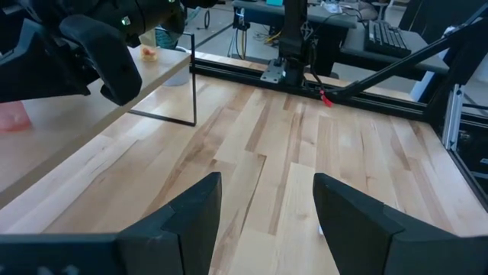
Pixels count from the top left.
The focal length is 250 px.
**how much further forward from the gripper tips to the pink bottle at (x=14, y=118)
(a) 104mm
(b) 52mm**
(a)

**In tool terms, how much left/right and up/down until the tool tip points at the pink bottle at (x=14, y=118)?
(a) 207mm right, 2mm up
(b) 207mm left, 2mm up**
(b)

